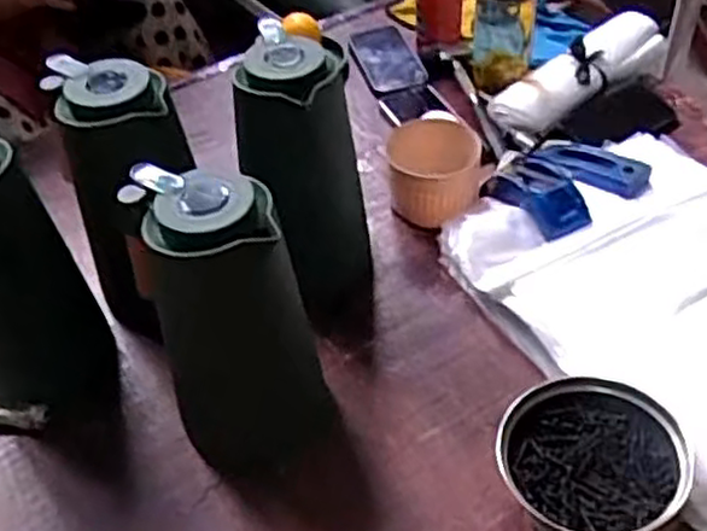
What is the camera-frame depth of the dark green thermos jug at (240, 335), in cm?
71.7
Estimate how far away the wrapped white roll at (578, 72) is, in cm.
115.7
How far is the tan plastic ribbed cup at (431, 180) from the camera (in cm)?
98.4
